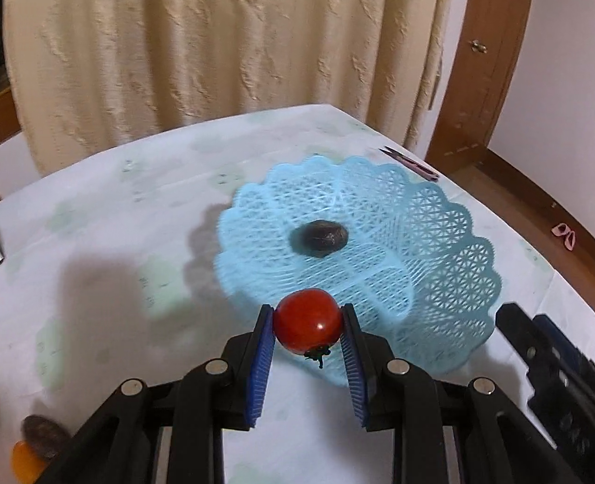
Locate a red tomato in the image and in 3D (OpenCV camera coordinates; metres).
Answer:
[308,321], at (0.004, 0.031, 0.110)

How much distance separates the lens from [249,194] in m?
0.229

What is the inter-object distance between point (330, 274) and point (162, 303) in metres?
0.142

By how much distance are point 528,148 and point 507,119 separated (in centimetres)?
29.4

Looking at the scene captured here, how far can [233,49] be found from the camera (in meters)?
0.509

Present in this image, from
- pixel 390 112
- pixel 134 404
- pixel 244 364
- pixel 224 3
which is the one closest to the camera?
pixel 134 404

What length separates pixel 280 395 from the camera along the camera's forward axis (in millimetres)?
171

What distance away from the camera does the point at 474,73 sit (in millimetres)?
1195

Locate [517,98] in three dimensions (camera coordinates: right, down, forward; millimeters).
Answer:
(1687, -1107, 1515)

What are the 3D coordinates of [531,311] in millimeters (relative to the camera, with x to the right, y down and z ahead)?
(242, 73, 217)

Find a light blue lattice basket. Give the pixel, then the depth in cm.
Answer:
[441, 230], 24.3 cm

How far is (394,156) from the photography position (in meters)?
0.397

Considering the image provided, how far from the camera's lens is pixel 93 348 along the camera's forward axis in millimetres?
175

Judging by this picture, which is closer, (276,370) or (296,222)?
(276,370)

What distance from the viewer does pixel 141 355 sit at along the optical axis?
0.179 m

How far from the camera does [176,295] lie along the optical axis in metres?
0.218

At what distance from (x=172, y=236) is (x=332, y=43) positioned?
647 mm

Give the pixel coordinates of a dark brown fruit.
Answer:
(43, 435)

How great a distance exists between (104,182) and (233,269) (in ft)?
0.878
